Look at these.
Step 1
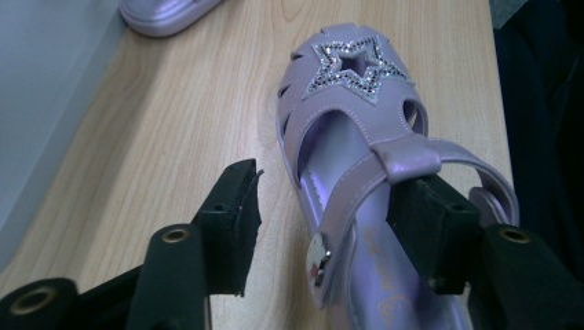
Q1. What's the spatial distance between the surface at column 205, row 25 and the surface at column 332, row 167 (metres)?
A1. 0.149m

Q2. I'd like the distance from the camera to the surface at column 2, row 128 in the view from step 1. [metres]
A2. 0.182m

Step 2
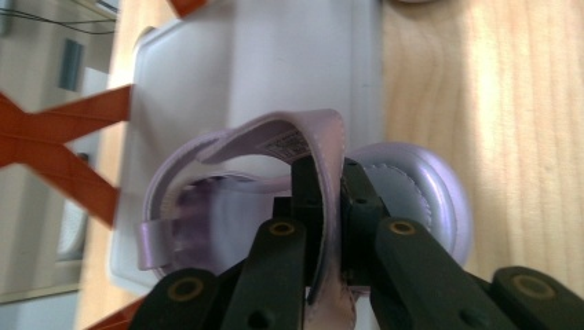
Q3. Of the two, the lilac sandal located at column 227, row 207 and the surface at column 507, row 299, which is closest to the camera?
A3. The surface at column 507, row 299

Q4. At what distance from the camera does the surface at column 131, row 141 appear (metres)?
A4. 0.304m

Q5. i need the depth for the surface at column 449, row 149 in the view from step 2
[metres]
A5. 0.132m

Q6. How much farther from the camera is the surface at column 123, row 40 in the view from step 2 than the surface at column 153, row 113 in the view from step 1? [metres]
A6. 0.178m

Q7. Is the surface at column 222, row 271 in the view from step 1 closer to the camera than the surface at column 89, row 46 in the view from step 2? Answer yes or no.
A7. Yes

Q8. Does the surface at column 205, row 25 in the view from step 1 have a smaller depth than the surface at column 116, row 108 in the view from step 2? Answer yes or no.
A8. Yes

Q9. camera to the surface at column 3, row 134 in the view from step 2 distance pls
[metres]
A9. 0.249m

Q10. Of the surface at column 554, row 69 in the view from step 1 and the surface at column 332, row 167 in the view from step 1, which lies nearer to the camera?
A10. The surface at column 332, row 167 in the view from step 1

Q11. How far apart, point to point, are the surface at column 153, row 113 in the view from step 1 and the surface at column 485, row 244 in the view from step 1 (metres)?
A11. 0.181m

